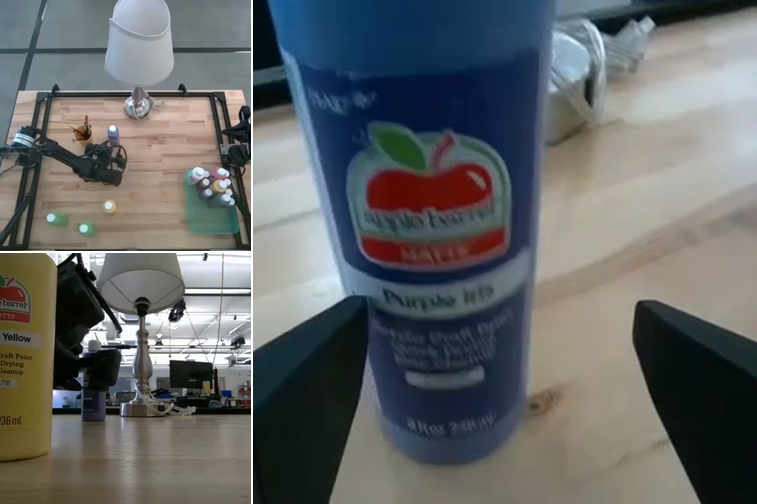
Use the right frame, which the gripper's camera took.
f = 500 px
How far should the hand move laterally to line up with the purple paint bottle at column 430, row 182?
Left by 1.5cm.
